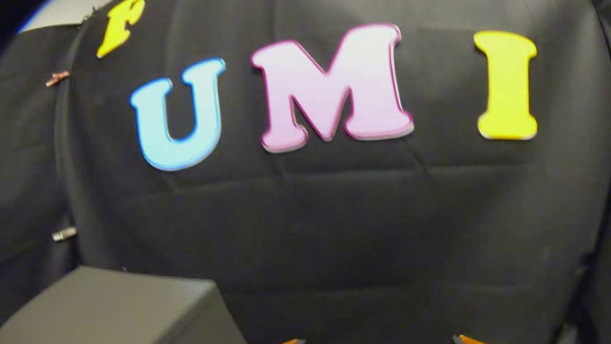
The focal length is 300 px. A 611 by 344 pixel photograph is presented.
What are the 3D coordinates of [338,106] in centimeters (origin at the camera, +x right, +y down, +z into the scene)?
(7.0, -17.7, 68.1)

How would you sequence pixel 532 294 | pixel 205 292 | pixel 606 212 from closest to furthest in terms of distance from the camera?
1. pixel 205 292
2. pixel 606 212
3. pixel 532 294

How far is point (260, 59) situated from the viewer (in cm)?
71.2

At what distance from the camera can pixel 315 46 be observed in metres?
0.676

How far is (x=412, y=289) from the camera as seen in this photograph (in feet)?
2.229

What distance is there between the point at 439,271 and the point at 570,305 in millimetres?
513

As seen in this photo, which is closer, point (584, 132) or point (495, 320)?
point (584, 132)

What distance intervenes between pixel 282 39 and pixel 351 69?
210 mm

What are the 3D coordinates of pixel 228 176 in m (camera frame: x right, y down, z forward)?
(-0.206, 0.007, 0.773)

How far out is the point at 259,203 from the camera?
29.89 inches

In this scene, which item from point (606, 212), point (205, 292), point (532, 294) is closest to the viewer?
point (205, 292)

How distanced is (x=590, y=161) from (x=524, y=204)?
0.259 metres

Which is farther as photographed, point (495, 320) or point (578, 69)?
point (495, 320)

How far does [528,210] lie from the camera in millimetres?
578

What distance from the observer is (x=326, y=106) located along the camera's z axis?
2.257ft

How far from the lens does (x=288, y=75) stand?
2.298 feet

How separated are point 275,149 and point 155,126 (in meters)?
0.414

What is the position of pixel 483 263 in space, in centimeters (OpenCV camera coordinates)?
(45.1, 25.7, 62.0)

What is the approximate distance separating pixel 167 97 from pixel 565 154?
1108 millimetres

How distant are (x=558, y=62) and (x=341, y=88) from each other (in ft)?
1.910

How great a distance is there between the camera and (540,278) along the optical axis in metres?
0.575

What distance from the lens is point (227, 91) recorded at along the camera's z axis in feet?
2.445

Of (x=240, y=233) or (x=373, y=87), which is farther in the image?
(x=240, y=233)
